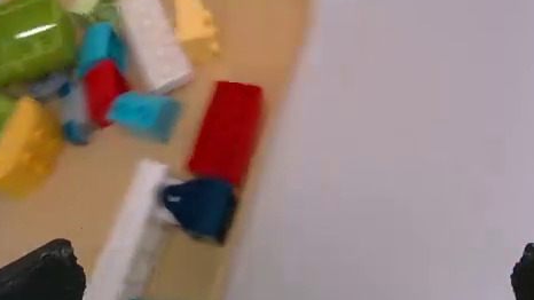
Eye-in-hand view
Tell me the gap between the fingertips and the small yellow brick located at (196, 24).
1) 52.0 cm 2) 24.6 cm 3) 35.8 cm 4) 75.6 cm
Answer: 2)
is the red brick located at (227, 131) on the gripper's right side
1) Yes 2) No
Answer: 2)
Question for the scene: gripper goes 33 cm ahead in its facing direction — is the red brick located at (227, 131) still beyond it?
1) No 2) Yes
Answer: 1)
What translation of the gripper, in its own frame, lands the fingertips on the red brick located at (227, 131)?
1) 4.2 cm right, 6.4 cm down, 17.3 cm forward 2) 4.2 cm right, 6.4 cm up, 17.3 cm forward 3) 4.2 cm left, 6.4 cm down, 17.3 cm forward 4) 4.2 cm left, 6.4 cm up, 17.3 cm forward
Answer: 3)
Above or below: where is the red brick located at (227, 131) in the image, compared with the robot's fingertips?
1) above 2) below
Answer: 1)
